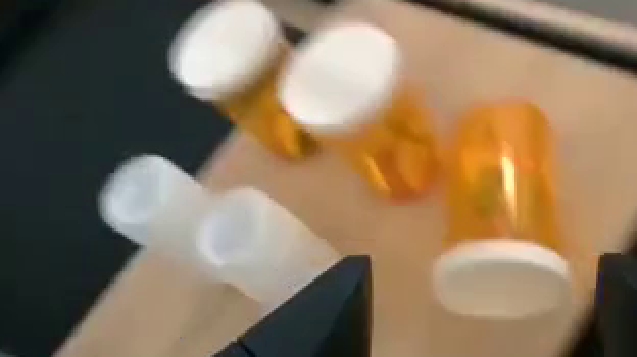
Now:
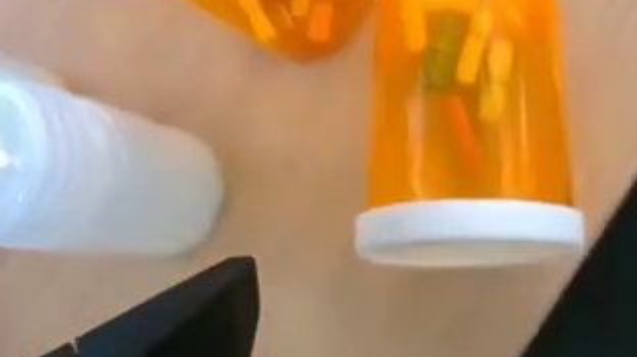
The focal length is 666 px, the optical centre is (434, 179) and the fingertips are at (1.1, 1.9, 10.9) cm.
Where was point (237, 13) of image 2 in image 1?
[366, 173]
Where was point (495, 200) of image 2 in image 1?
[513, 241]
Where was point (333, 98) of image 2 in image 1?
[420, 226]
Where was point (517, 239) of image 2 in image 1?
[524, 262]
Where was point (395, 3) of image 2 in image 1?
[457, 156]
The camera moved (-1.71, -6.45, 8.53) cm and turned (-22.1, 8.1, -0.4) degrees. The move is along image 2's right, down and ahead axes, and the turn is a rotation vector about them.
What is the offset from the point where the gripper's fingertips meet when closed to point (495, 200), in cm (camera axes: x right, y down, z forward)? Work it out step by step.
In image 1: (513, 241)
Lens distortion: small
Corrected for the turn = (513, 241) rotated by (22.1, -8.1, 0.4) degrees = (419, -22)
Shift in y = -22 - 200 = -222 px
Pixels from centre = -22 - 179 = -201 px
Depth = (focal length * move down - pixels from centre * move ahead) / shift = (666 * (-6.45) - (-201) * 8.53) / (-222) = (-4295.7 - (-1714.53)) / (-222) = -2581.17 / (-222) = 11.6 cm
Right of the camera = (x - centre x) * depth / focal length = (495 - 434) * 11.6 / 666 = 1.1 cm
Down from the camera = (y - centre y) * depth / focal length = (200 - 179) * 11.6 / 666 = 0.4 cm
Offset = (right, down, depth) - fingertips = (1.1, 0.4, 11.6) - (1.1, 1.9, 10.9) = (0.0, -1.5, 0.7) cm
Between the fingers? maybe
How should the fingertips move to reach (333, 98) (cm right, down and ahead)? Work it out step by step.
In image 1: (420, 226)
Lens distortion: small
Corrected for the turn = (420, 226) rotated by (22.1, -8.1, 0.4) degrees = (321, -40)
Shift in y = -40 - 98 = -138 px
Pixels from centre = -40 - 179 = -219 px
Depth = (focal length * move down - pixels from centre * move ahead) / shift = (666 * (-6.45) - (-219) * 8.53) / (-138) = (-4295.7 - (-1868.07)) / (-138) = -2427.63 / (-138) = 17.6 cm
Right of the camera = (x - centre x) * depth / focal length = (333 - 434) * 17.6 / 666 = -2.7 cm
Down from the camera = (y - centre y) * depth / focal length = (98 - 179) * 17.6 / 666 = -2.1 cm
Offset = (right, down, depth) - fingertips = (-2.7, -2.1, 17.6) - (1.1, 1.9, 10.9) = (-3.8, -4.0, 6.7) cm
Between the fingers? no
